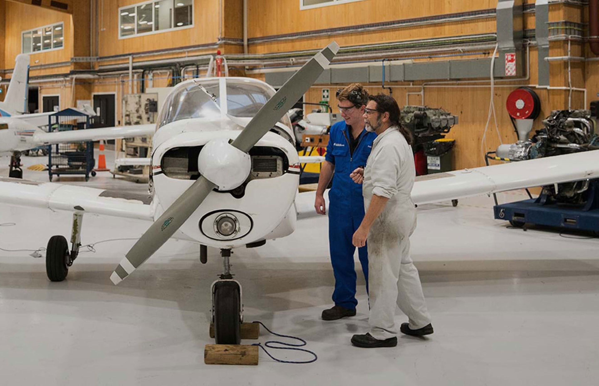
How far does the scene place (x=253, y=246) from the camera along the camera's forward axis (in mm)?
4566

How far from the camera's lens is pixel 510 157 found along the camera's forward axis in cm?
864

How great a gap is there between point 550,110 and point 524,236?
4.58m

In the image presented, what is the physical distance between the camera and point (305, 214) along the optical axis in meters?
5.45

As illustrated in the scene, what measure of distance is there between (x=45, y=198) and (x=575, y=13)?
9845 millimetres

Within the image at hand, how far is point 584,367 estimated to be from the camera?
3.72 meters

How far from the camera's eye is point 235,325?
4004 mm

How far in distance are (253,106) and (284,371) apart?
88.3 inches

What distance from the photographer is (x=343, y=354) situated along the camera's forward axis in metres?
3.96

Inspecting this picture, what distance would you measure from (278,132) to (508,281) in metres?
2.66

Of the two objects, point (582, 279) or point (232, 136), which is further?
point (582, 279)

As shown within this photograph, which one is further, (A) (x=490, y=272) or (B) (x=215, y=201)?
(A) (x=490, y=272)

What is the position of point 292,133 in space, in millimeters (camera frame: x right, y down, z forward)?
(-56, -482, 5105)

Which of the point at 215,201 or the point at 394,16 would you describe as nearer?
the point at 215,201

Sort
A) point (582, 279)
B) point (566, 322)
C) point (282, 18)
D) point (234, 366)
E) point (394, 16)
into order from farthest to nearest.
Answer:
point (282, 18) > point (394, 16) > point (582, 279) > point (566, 322) > point (234, 366)

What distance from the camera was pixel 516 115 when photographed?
11625mm

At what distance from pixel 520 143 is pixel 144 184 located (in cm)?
850

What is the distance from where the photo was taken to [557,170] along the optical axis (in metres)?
5.89

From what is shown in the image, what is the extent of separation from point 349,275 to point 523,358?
4.56ft

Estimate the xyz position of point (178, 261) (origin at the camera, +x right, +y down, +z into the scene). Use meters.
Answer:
(-1.27, 0.72, 6.67)

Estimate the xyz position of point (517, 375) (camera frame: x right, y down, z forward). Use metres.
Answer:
(1.23, 1.03, 3.58)

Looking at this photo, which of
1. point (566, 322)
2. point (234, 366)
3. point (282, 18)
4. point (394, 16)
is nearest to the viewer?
point (234, 366)

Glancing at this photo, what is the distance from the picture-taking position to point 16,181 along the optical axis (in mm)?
5922
